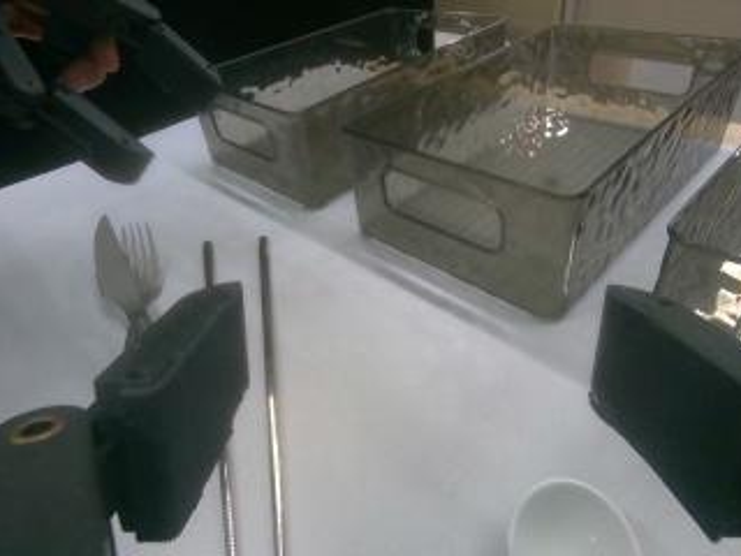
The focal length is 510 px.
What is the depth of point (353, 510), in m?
0.199
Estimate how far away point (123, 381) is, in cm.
6.7
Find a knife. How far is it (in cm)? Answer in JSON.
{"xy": [109, 269], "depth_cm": 31.6}
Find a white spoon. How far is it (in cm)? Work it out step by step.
Location: (570, 522)
Edges: (512, 517), (626, 517)
Size in the image = 626 − 512 = 114 px
Physical size ≈ 3.7 cm
Distance from the camera = focal length × physical size ÷ size in the image = 510 × 3.7 ÷ 114 = 16.6 cm
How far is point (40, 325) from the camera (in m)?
0.308
